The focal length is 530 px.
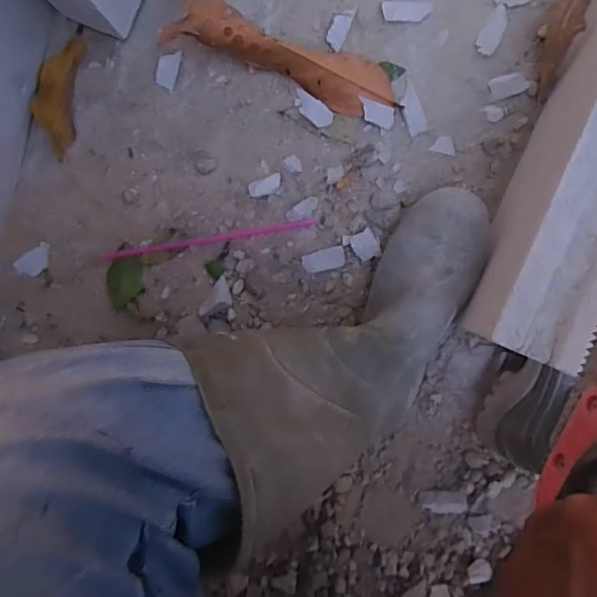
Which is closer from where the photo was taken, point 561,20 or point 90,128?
point 561,20

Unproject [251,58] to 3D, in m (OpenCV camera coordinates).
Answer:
(-0.050, -0.255, 0.553)

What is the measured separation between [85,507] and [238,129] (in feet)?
1.482

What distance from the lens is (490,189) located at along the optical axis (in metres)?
0.595

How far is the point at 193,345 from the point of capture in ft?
1.064

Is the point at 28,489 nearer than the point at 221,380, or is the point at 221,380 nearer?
the point at 28,489

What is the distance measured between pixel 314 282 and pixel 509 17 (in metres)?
0.368

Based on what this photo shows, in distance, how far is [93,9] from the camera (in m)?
0.518

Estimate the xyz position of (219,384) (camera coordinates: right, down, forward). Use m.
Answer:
(-0.047, 0.051, 0.324)

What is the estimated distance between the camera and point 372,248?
58.6 cm

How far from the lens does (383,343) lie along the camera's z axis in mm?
472

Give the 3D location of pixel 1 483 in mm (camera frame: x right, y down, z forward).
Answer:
(-109, 68, 202)

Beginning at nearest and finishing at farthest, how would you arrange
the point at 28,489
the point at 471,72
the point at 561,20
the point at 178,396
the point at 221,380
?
the point at 28,489, the point at 178,396, the point at 221,380, the point at 561,20, the point at 471,72

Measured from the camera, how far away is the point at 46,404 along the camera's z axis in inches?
9.10

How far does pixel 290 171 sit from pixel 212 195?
0.091 m

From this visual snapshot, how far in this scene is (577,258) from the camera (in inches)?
16.20

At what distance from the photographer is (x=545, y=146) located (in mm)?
574

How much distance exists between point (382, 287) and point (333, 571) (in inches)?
12.86

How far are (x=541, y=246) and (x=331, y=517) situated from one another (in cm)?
38.8

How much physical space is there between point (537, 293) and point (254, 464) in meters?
0.256

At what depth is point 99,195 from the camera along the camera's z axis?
0.606 metres

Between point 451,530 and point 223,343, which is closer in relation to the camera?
point 223,343

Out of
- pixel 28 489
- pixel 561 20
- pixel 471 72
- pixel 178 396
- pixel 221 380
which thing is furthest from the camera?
pixel 471 72
